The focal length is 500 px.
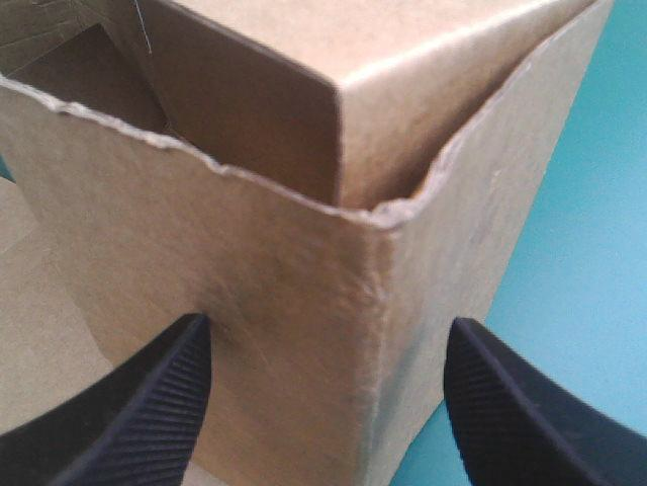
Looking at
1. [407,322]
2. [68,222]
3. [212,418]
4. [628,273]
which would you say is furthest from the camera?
[628,273]

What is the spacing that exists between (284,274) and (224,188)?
1.9 centimetres

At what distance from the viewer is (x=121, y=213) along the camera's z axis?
0.380ft

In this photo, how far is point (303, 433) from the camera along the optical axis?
0.443ft

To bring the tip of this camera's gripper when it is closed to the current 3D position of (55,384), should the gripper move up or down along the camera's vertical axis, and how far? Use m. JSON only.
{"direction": "down", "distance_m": 0.060}

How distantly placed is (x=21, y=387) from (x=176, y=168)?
0.266m

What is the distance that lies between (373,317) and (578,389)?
0.634ft

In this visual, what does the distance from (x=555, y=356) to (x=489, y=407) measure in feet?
0.560

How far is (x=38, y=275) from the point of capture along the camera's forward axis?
0.328 meters

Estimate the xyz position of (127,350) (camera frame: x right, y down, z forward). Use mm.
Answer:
(-74, 50, 191)

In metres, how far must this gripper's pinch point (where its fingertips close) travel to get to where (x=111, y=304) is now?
0.085

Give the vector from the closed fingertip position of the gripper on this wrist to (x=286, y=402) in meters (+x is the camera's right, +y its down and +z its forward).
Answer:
(-0.010, 0.014, 0.005)

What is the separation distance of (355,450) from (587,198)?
8.94 inches

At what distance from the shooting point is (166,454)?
94mm

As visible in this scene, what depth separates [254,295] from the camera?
0.102 metres

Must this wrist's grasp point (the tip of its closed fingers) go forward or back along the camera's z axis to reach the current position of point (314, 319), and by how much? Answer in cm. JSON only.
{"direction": "back", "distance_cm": 2.8}

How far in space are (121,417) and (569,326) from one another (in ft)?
0.762

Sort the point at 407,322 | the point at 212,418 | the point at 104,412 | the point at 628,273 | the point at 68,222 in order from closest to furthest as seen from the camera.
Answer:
the point at 104,412
the point at 407,322
the point at 68,222
the point at 212,418
the point at 628,273

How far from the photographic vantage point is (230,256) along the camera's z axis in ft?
0.321

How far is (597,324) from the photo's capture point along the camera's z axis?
248 millimetres

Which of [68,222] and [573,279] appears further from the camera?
[573,279]

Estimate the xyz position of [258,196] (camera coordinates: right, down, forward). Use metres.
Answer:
(-0.010, -0.004, 0.081)

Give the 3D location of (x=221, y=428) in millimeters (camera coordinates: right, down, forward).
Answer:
(-35, 74, 177)

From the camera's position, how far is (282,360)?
0.373ft

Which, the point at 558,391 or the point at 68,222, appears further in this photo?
the point at 68,222

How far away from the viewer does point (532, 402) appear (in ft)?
0.271

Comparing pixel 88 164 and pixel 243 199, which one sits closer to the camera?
pixel 243 199
